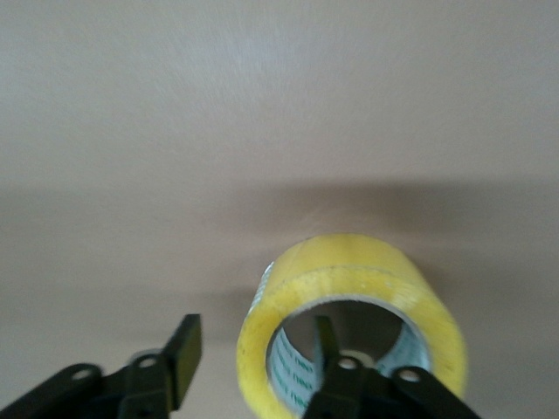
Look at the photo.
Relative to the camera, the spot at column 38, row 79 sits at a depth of 20.1 cm.
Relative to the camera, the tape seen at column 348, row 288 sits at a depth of 14.1 cm.
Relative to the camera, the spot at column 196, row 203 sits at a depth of 20.6 cm.
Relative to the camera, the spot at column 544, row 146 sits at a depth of 17.9 cm.
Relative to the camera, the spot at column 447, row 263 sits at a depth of 19.6 cm.
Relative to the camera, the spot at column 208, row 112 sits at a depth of 19.3 cm.
